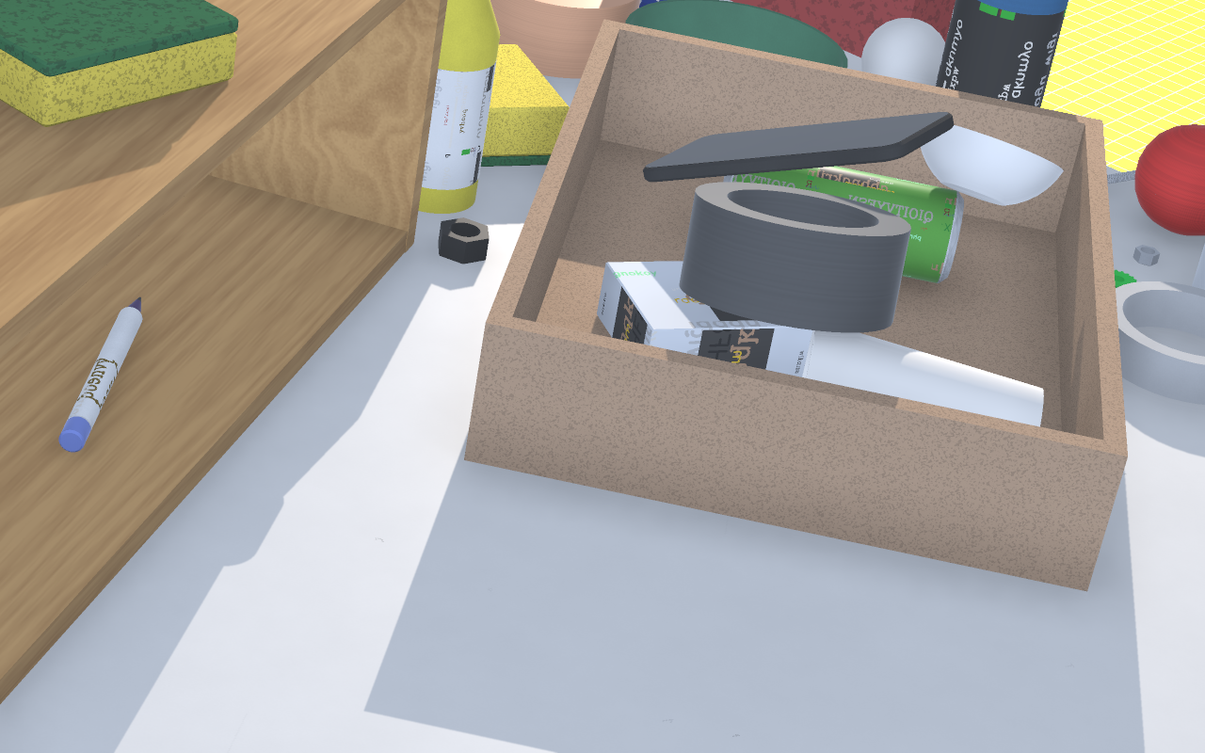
* **camera proximity the nut @ (463,240) vs the point at (554,404):** the point at (554,404)
* **the point at (696,568) observed depth:** 1.2 metres
* **lens-to-bowl @ (988,167) distance:** 1.4 metres
